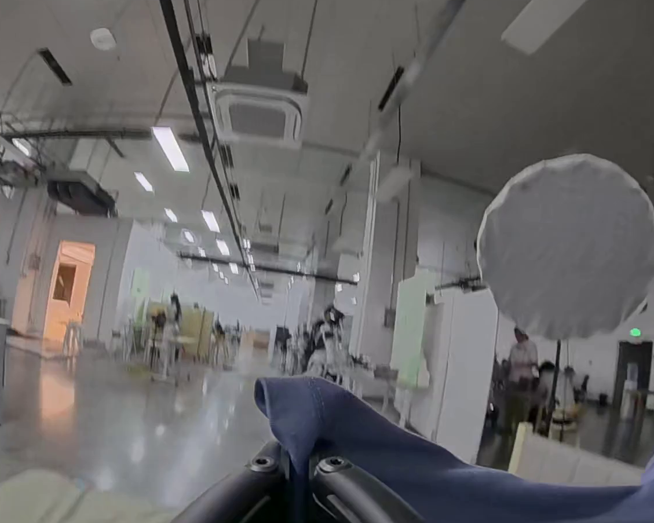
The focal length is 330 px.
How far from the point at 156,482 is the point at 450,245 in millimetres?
7684

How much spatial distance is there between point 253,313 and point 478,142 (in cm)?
630.9

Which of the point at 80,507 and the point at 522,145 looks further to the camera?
the point at 522,145

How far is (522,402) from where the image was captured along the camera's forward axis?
3736 mm

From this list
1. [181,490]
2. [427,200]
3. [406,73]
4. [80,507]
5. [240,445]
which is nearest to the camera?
[80,507]

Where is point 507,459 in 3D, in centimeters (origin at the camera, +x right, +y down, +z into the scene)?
(224.9, 230.1, 313.1)

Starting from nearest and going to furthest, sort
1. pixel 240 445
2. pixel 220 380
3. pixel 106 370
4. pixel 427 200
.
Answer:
pixel 240 445, pixel 106 370, pixel 220 380, pixel 427 200

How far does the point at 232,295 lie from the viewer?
7634 mm

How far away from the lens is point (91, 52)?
407.1cm

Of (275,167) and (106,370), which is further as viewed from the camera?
(275,167)

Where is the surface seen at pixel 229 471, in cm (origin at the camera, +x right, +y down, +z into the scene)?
(-73.8, 161.0, 211.4)

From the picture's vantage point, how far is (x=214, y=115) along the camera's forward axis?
325.0 centimetres

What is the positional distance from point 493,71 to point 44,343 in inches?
368.27

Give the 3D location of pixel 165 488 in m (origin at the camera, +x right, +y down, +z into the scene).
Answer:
(-1.026, 1.447, 1.599)

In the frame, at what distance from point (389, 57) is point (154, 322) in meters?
6.075

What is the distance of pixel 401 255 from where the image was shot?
668.3cm

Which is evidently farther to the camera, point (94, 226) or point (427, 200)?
point (427, 200)

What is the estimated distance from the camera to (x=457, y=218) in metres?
7.914

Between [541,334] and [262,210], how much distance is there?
314.27 inches

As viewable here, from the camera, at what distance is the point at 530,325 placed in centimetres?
133.7

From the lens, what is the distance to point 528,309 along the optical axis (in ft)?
4.305

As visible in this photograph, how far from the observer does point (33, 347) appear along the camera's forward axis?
4249mm

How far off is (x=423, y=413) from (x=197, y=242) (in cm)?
651.4
